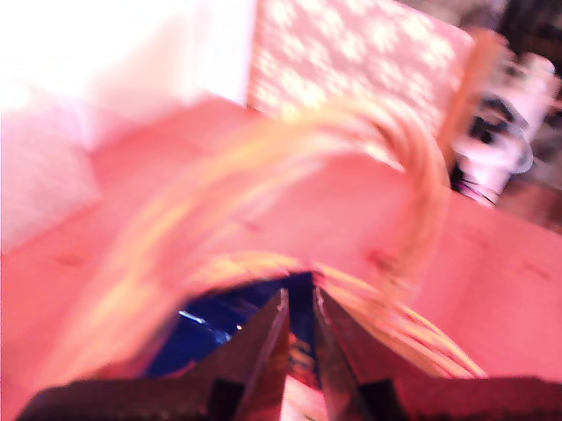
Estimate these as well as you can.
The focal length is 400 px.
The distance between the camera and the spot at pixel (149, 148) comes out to 530 mm.
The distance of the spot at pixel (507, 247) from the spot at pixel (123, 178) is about 441 mm.
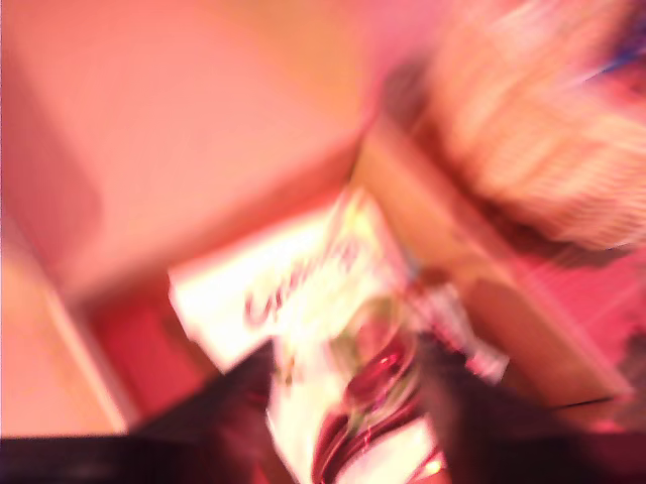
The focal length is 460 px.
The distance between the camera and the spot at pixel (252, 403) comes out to 105 mm.
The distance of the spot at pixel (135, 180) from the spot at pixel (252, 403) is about 153 mm.
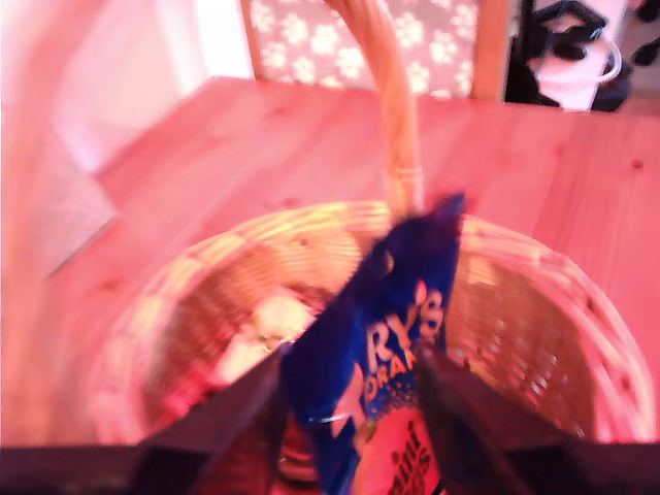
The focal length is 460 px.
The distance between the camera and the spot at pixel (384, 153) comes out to 456 mm.
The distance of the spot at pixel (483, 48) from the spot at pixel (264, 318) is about 354 mm.
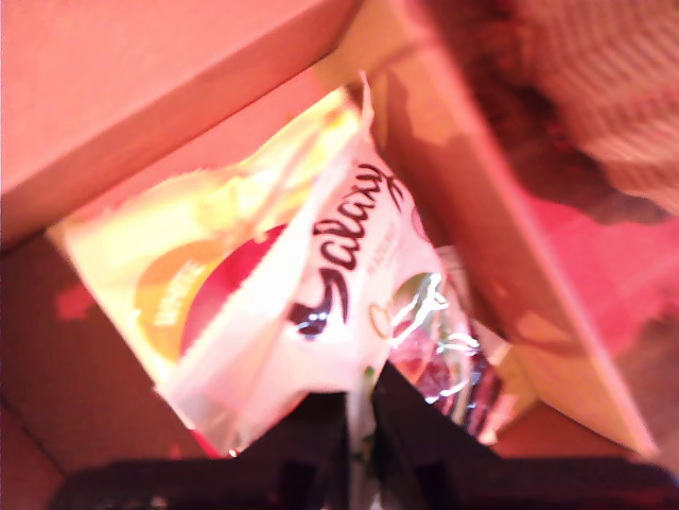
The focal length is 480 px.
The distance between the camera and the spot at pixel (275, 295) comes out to 94 mm.
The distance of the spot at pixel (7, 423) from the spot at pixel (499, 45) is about 261 mm.
